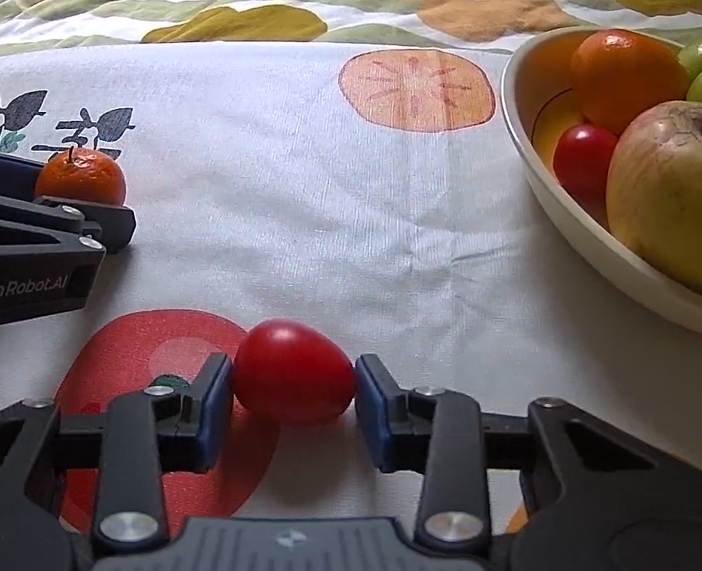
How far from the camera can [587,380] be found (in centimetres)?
17.5

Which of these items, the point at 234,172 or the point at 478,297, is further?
the point at 234,172

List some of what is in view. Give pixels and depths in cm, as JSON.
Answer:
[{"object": "red tomato", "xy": [294, 371], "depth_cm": 13.3}]

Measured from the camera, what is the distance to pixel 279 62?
285 millimetres

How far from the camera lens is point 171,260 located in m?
0.201

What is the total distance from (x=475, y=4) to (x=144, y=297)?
2.340ft

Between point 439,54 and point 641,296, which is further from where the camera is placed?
point 439,54

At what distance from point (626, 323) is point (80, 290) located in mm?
182

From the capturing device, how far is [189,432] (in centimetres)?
9.6

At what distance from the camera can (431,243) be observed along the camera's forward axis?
20.9cm

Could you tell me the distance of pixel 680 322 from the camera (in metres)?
0.173

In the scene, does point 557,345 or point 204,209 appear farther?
point 204,209

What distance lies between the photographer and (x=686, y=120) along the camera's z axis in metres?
0.156

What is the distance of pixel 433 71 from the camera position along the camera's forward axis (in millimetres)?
282

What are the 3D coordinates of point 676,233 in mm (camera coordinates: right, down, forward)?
(102, -14, 150)

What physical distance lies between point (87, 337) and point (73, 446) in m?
0.105

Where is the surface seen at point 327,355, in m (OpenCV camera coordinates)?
(-0.006, 0.017, 0.137)

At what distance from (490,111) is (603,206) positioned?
0.277ft
